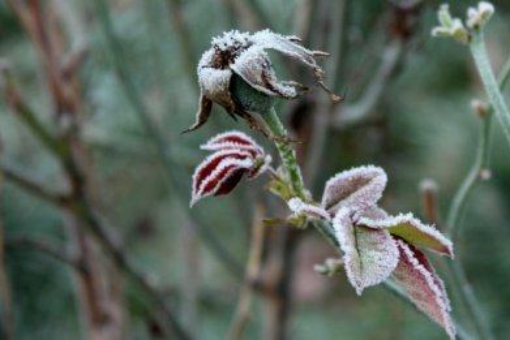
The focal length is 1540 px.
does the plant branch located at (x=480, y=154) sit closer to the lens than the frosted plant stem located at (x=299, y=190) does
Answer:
no
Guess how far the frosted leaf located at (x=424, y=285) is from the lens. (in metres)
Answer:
0.324
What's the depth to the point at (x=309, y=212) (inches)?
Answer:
12.9
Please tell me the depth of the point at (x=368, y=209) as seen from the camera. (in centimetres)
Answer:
33.9
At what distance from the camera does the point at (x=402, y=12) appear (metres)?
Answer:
0.562
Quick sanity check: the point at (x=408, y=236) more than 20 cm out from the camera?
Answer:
yes
